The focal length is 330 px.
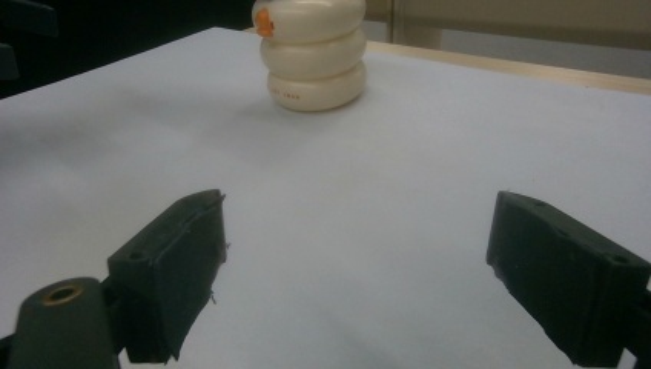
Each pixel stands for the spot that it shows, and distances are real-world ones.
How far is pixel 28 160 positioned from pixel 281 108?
0.771 feet

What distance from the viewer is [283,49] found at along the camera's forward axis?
0.291 meters

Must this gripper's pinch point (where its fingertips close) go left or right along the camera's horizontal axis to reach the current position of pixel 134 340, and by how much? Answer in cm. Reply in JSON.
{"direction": "left", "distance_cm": 4.7}

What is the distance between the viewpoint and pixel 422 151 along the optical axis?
263 millimetres

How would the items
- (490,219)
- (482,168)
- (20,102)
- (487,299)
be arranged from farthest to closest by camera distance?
(20,102) → (482,168) → (490,219) → (487,299)

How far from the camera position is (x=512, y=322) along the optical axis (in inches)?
6.01

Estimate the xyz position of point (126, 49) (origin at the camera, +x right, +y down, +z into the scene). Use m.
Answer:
(-0.347, -0.238, 0.581)

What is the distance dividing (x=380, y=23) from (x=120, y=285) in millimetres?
1985

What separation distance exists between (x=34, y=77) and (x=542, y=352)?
2.274 feet

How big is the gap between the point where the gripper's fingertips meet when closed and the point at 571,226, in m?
0.060

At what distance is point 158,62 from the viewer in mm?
475

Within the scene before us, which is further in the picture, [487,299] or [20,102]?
[20,102]

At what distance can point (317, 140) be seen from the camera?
28.7 cm

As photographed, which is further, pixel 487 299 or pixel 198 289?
pixel 487 299

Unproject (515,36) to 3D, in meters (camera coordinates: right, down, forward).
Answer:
(0.858, -0.671, 1.485)

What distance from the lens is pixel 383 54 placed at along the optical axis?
42.9 centimetres

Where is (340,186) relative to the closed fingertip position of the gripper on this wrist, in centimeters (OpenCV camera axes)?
(0.2, -0.7, 12.6)

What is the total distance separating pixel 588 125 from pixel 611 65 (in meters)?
1.672

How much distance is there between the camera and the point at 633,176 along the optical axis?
8.74 inches

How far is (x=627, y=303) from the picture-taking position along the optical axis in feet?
0.209

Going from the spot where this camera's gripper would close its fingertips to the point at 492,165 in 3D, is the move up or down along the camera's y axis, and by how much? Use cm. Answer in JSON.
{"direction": "up", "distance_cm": 2.3}

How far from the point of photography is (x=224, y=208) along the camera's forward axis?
231 mm

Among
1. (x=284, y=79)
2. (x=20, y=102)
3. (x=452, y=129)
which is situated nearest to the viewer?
(x=452, y=129)

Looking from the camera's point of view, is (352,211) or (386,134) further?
(386,134)

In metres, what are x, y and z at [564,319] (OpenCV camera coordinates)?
(0.052, 0.029, 0.072)

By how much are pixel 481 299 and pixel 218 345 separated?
5.08 inches

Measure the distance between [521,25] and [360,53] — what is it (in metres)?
1.521
